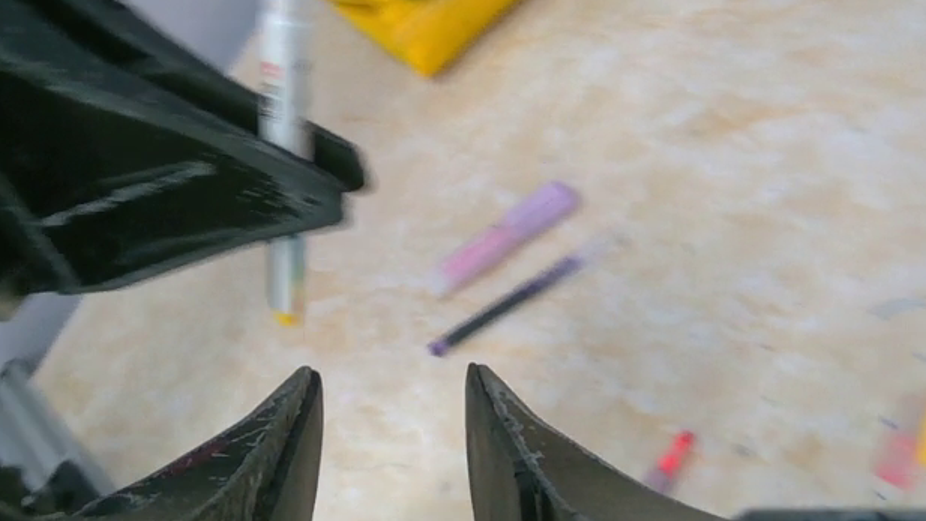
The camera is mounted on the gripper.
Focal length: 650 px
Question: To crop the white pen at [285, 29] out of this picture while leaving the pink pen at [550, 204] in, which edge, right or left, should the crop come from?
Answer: Left

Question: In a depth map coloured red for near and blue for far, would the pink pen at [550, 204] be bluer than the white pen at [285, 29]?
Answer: Yes

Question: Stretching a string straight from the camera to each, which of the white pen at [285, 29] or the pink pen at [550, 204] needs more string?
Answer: The pink pen

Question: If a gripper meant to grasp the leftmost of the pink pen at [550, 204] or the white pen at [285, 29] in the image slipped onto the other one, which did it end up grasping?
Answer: The pink pen

